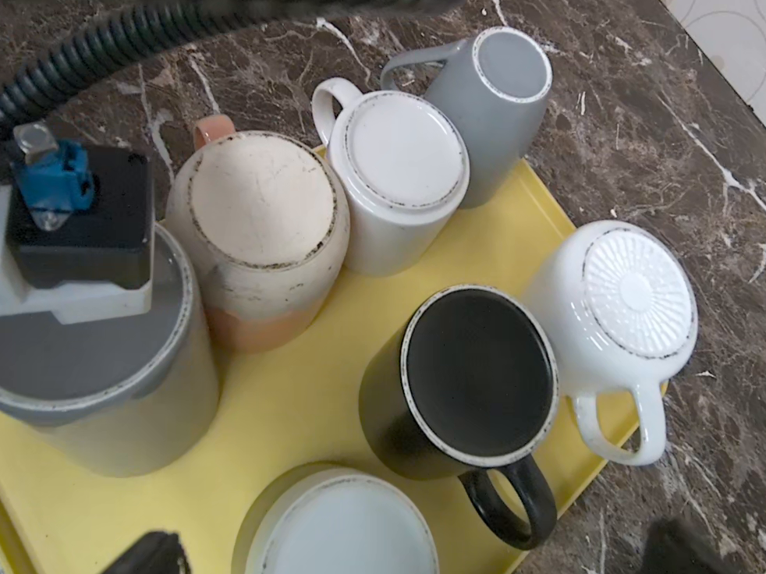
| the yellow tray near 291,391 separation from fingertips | 22.6 centimetres |
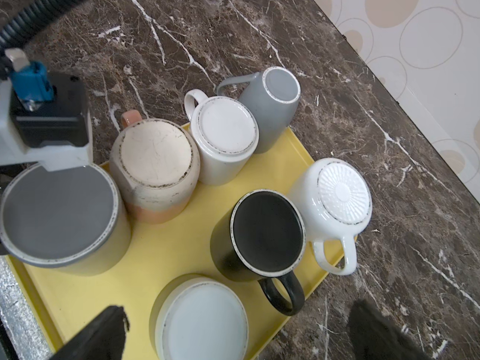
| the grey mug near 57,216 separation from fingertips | 15.4 centimetres |
